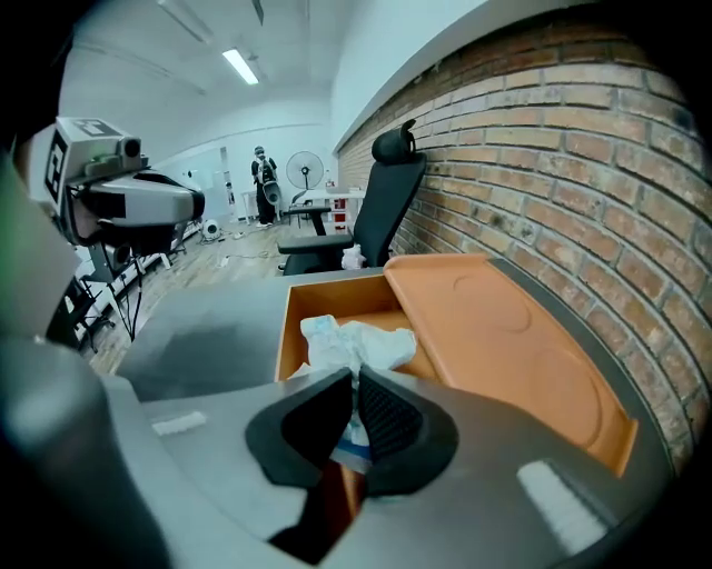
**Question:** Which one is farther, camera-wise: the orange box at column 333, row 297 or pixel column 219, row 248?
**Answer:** Farther: pixel column 219, row 248

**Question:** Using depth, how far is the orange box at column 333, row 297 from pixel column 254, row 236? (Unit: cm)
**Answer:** My estimate is 324.4 centimetres.

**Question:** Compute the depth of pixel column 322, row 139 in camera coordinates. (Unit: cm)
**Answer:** Its depth is about 289.8 centimetres.

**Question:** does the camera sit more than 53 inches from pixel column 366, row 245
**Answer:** No.

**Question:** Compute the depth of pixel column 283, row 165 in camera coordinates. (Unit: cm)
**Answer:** 307.7 centimetres.

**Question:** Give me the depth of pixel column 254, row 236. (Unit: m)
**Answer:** I'd say 2.721 metres.

